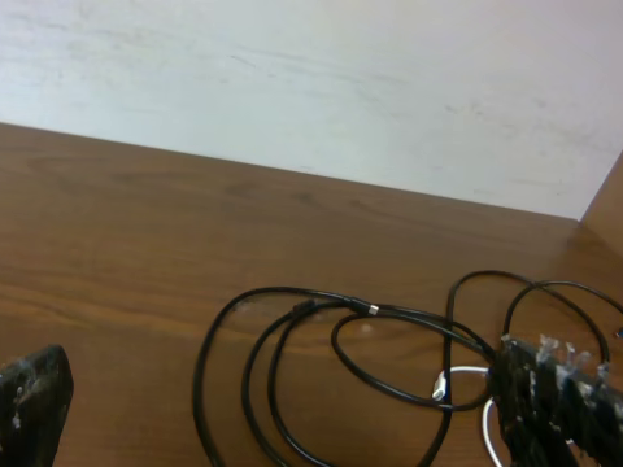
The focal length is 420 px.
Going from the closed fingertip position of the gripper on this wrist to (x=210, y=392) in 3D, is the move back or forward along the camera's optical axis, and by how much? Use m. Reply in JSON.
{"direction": "forward", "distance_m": 0.183}

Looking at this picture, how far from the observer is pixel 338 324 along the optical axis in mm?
363

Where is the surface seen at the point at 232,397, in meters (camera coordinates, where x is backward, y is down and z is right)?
(-0.279, 0.110, -0.053)

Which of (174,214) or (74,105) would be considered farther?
(74,105)

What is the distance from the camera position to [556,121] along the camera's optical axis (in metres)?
0.633

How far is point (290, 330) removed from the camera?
0.343 m

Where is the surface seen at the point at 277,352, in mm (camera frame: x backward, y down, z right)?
(-319, 90, -27)

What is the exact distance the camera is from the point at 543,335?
0.426m

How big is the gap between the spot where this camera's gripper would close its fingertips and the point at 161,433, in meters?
0.191

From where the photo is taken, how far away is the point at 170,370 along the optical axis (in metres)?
0.283

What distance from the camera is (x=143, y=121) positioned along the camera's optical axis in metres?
0.563

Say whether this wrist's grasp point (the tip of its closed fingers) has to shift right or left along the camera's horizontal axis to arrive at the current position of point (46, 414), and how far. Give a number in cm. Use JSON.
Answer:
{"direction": "left", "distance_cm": 4.8}

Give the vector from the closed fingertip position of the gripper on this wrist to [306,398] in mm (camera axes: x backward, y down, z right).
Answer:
(-199, 80, 5)

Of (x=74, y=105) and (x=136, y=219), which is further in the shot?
(x=74, y=105)

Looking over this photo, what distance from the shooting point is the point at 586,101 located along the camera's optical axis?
0.622m

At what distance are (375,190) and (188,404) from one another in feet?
1.455

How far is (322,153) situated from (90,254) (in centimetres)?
36.0

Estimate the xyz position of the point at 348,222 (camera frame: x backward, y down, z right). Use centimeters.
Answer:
(-53.1, -1.4, 4.4)

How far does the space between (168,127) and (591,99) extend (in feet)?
1.945

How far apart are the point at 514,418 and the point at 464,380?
28.5cm

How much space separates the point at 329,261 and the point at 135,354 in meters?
0.221

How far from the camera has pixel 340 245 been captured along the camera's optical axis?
0.478 metres

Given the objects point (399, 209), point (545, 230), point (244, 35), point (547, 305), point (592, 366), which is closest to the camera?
point (592, 366)

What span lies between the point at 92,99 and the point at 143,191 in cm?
17.7

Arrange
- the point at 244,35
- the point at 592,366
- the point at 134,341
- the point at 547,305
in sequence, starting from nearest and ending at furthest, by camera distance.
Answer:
the point at 134,341
the point at 592,366
the point at 547,305
the point at 244,35

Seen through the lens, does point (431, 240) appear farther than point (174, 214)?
Yes

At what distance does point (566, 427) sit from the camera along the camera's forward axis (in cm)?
7.1
